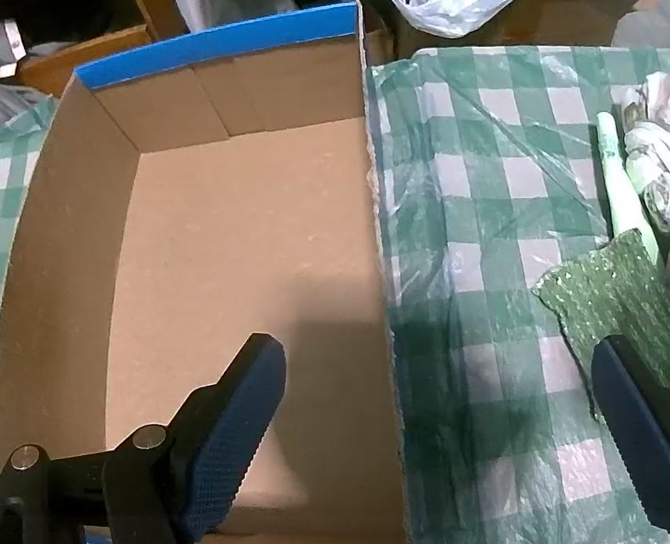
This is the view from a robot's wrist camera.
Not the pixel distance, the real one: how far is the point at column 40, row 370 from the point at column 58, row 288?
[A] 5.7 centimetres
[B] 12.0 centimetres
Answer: [A]
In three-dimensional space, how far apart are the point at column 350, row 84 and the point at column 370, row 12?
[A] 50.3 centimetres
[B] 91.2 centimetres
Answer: [A]
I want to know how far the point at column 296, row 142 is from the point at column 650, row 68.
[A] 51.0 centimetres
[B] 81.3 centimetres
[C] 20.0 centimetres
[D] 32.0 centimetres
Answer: [D]
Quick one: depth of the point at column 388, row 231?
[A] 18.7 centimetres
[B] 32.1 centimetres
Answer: [B]
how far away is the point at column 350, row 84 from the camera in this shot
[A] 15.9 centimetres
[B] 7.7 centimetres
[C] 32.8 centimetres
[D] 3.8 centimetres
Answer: [C]
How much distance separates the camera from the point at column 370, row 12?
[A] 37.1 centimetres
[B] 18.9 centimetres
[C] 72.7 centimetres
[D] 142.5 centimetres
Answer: [C]
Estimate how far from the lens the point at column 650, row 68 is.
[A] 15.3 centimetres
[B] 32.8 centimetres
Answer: [B]
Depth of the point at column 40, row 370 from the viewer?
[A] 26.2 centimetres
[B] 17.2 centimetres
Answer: [A]
